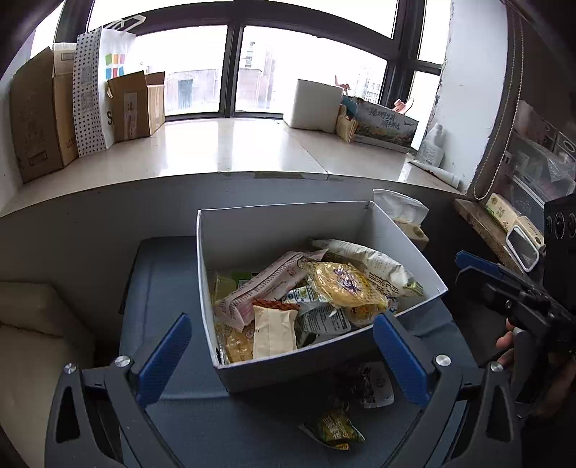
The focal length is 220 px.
What distance separates the white box seen at (273,230) from the camera? No need to be exact.
0.34 metres

Which one is closer to the lens, the spot at (306,217) or the yellow puffed-snack bag seen at (344,284), in this image?
the yellow puffed-snack bag seen at (344,284)

Quick one: depth of the spot at (118,289)? No need to be exact.
0.45 metres

